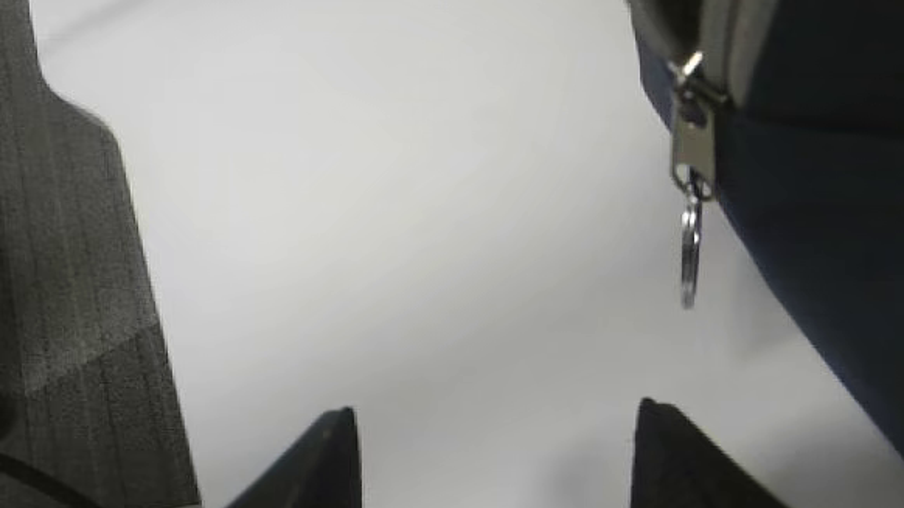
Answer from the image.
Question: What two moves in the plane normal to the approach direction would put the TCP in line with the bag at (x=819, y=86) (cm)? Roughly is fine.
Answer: 4 cm to the right and 6 cm up to line up with the bag at (x=819, y=86).

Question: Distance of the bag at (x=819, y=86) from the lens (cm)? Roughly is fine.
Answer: About 9 cm.

